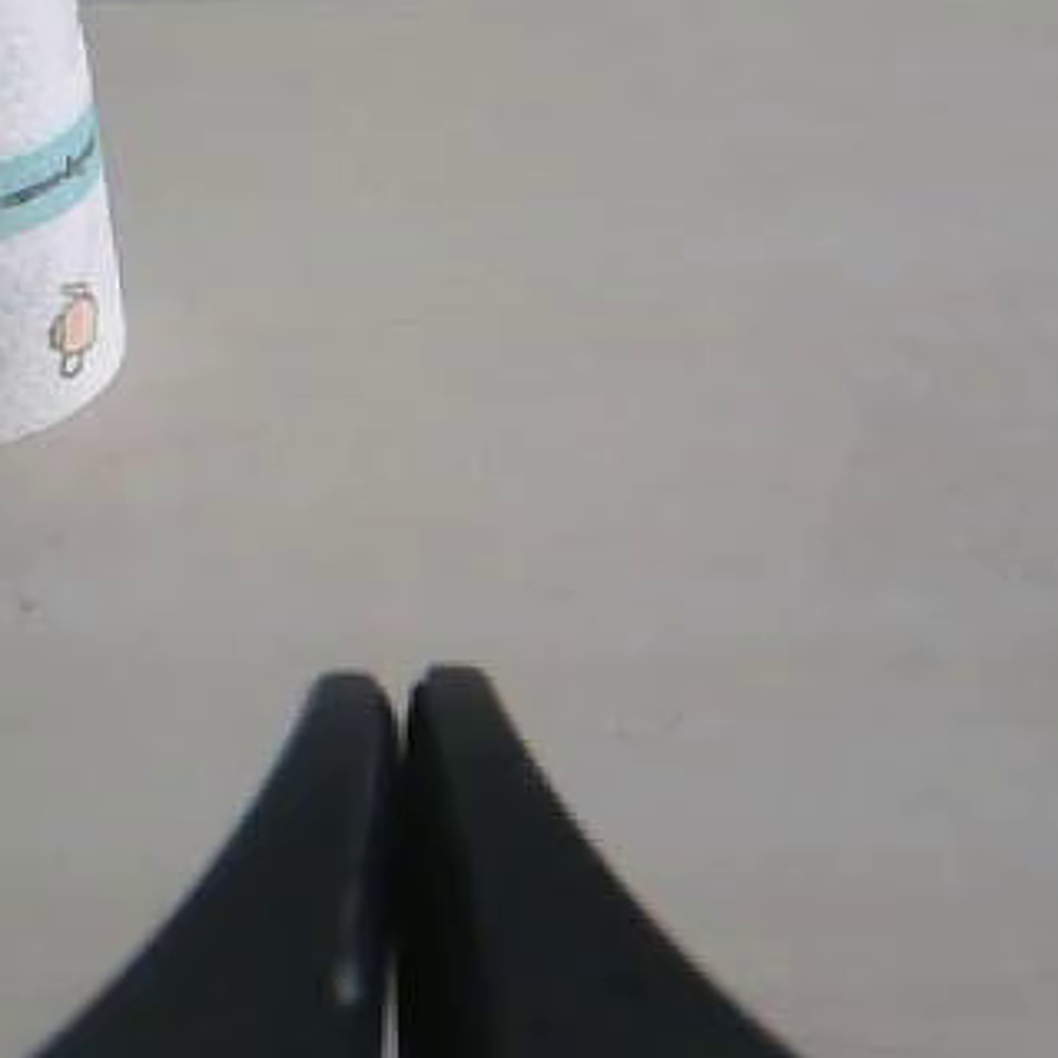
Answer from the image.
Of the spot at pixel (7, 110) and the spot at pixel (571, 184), the spot at pixel (571, 184) is lower.
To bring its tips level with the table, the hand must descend 173mm.
